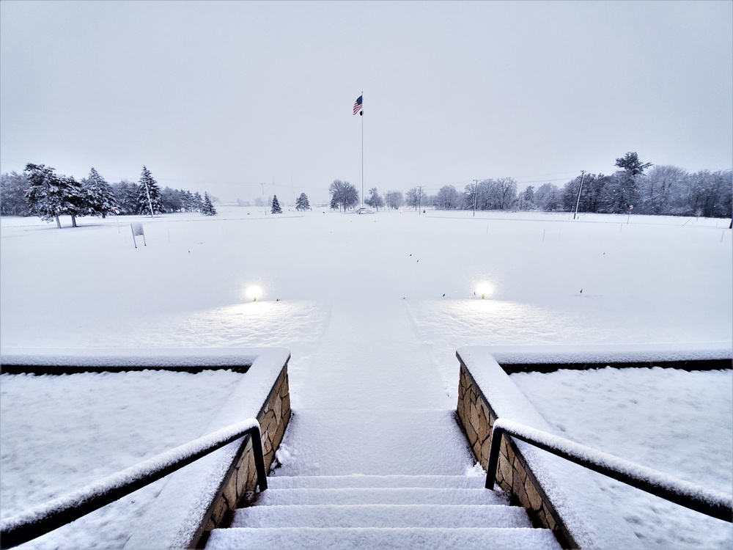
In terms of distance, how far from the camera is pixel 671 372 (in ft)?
11.2

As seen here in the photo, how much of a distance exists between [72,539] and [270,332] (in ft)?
16.6

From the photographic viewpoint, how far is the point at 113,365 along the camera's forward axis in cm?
351

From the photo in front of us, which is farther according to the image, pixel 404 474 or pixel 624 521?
pixel 404 474

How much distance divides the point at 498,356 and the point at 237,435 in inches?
113

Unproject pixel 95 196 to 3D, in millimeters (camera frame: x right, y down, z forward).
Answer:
(-35061, -10105, 37031)

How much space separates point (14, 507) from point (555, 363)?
192 inches

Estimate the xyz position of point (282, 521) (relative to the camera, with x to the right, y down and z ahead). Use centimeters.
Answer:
(-56, 164, 190)

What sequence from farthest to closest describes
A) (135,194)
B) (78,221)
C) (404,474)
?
(135,194), (78,221), (404,474)

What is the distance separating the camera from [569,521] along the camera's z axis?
4.99 ft

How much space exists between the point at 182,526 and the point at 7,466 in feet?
6.76

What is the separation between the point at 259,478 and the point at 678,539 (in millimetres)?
2782

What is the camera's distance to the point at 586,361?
3.49 metres

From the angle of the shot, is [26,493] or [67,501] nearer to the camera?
[67,501]

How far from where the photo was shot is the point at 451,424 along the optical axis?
3.67m

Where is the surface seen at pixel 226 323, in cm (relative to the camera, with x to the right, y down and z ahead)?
(-350, 121, 712)

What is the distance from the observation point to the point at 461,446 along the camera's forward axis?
330 centimetres

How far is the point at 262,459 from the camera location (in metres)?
2.34

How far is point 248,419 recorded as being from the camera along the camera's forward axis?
209cm

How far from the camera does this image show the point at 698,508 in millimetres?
1007

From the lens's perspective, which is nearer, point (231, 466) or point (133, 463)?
point (231, 466)

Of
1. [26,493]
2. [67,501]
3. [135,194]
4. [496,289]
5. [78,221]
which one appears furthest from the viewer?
[135,194]

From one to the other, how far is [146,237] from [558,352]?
29.9 m
